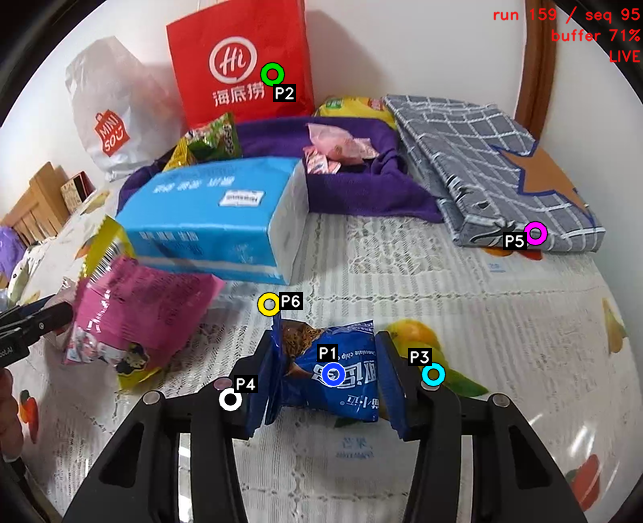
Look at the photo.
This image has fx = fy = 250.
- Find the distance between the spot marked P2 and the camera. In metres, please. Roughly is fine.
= 0.28
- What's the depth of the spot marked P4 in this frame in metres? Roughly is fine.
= 0.07
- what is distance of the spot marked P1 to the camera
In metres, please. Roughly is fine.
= 0.10
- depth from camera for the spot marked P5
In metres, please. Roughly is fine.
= 0.16
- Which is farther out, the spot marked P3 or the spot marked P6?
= spot marked P6
